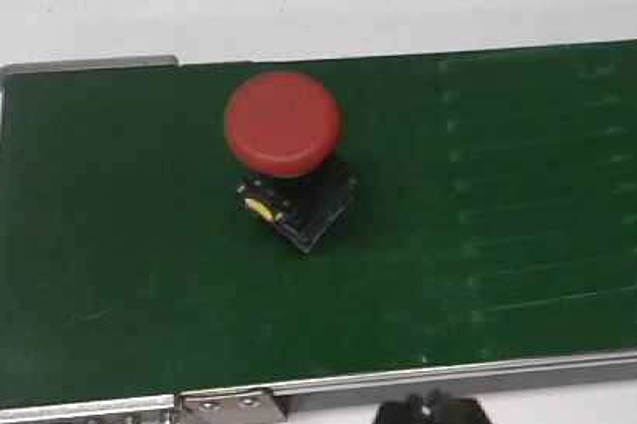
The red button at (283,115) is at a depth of 25.4 cm.
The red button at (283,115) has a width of 3.8 cm.
